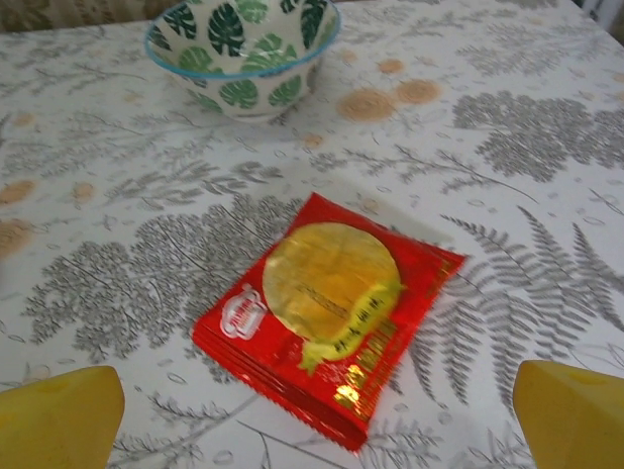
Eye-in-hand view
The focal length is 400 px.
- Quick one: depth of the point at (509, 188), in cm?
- Approximately 22.3cm
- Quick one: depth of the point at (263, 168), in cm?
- Approximately 24.5cm
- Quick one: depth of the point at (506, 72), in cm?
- Approximately 29.5cm
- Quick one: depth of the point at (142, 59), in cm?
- Approximately 33.8cm
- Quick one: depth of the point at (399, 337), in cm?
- Approximately 16.1cm
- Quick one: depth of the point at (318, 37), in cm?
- Approximately 26.7cm
